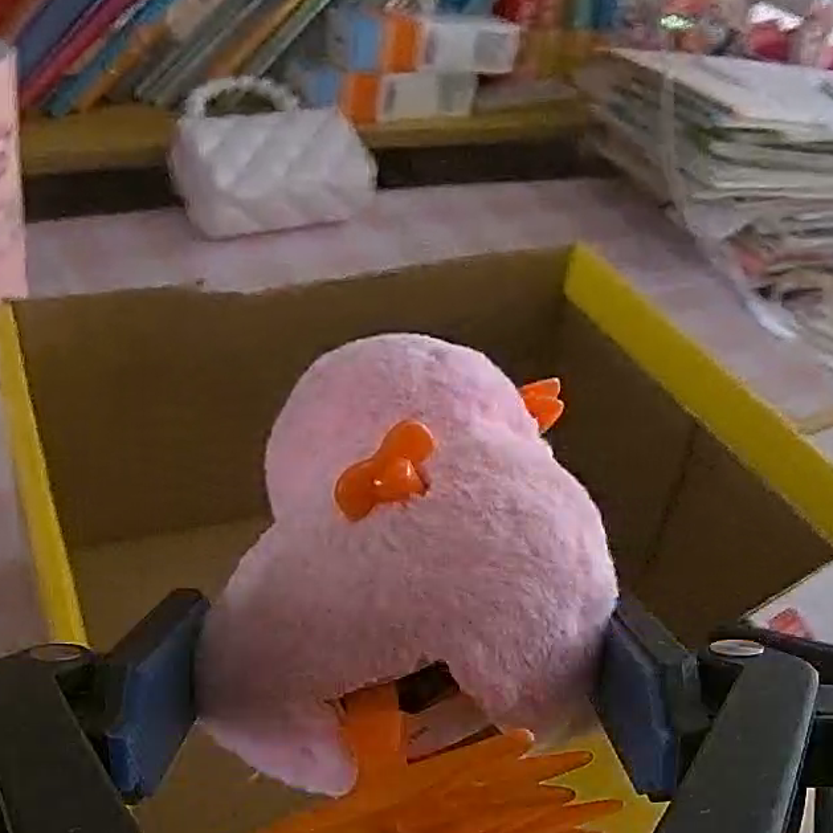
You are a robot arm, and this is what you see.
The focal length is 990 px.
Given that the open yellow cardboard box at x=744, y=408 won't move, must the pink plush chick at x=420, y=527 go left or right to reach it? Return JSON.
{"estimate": "right"}

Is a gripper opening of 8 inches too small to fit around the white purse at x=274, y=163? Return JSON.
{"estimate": false}

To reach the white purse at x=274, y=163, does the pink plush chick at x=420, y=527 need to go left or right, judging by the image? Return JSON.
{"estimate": "left"}

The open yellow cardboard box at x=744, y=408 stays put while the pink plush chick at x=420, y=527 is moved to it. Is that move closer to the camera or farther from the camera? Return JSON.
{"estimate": "farther"}

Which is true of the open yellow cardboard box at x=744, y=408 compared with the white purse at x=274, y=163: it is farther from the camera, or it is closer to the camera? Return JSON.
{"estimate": "closer"}

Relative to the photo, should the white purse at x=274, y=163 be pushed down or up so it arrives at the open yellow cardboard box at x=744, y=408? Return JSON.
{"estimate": "down"}

